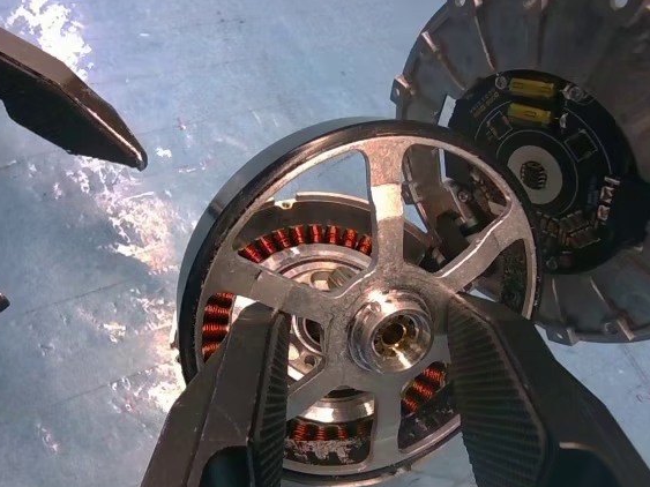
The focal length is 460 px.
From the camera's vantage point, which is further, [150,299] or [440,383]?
[150,299]

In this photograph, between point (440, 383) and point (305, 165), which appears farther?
point (440, 383)

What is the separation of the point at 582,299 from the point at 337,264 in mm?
64

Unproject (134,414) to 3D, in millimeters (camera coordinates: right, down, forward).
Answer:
(-63, 57, 146)

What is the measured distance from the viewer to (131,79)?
227 mm

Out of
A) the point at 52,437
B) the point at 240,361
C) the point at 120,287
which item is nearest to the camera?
the point at 240,361

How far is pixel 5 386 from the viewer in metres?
0.142

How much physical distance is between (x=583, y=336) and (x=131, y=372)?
0.141m

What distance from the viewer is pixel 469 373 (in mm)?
83

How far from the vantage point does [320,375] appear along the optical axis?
9.2 cm

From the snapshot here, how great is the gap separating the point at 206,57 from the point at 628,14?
0.209 metres

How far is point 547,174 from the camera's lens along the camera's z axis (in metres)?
0.113

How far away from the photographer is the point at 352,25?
28.7 cm

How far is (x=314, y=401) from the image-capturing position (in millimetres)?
95

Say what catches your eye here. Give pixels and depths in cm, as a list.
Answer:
- spoked rotor (383, 313): 8.6 cm

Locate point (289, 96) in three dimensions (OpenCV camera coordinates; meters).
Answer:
(-0.019, -0.077, 0.241)

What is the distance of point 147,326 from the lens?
163mm
